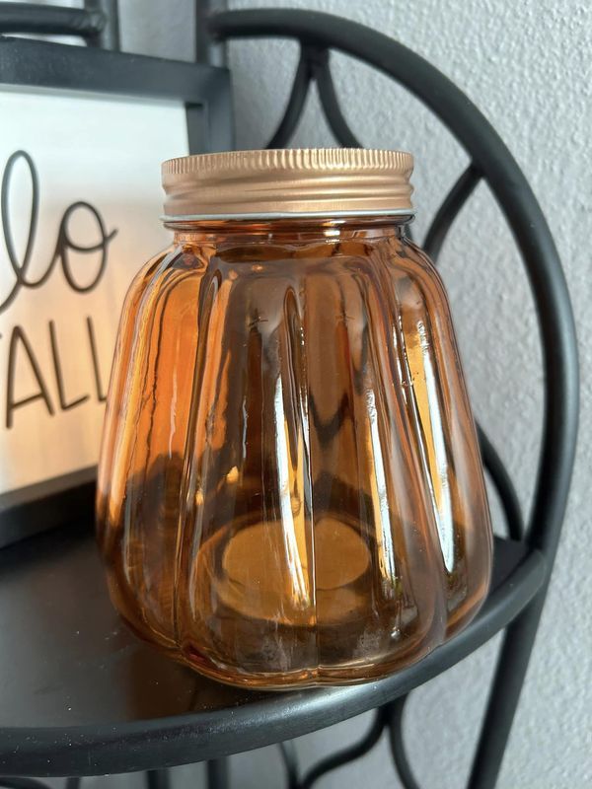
Measured across, the amber glass jar at (291, 430) comes to 4.6 in.
The gold metal lid at (287, 183) and the amber glass jar at (291, 430) are 3.1 in apart.
The longest measurement of the gold metal lid at (287, 183) is around 3.0 in.
In the real world, the longest dimension of the amber glass jar at (291, 430) is about 6.8 in.
